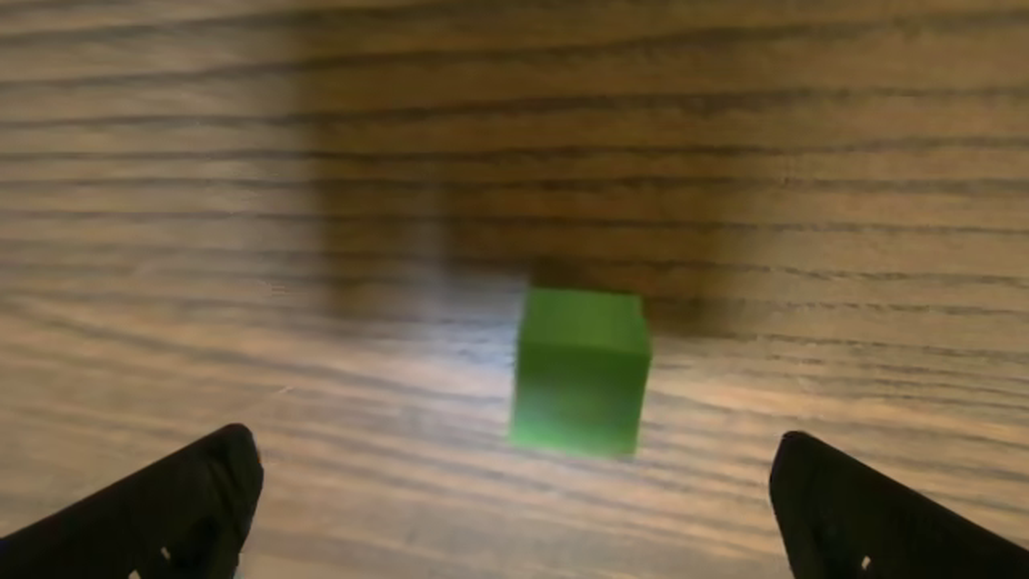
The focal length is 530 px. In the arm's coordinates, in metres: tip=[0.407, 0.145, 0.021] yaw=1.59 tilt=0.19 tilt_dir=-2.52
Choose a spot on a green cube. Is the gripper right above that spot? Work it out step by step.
Green cube: at (581, 370)
Spot straight below the gripper: (520, 421)
Error right in the image ≈ 0.012 m
Error up in the image ≈ 0.013 m
Image right, in the arm's axes = (cos(yaw), sin(yaw)) = (cos(1.59), sin(1.59)) = (-0.019, 1.000)
Image up, in the arm's axes = (-sin(yaw), cos(yaw)) = (-1.000, -0.019)
Move = error right × image right + error up × image up = 0.012 × (-0.019, 1.000) + 0.013 × (-1.000, -0.019) = (-0.013, 0.012) m
Goal = tip + move = (0.407, 0.145) + (-0.013, 0.012) = (0.394, 0.157) m
Length of the move = √((-0.013)² + 0.012²) = 0.018 m
Lined up (within 0.02 m)? 0.018 < 0.02, so yes
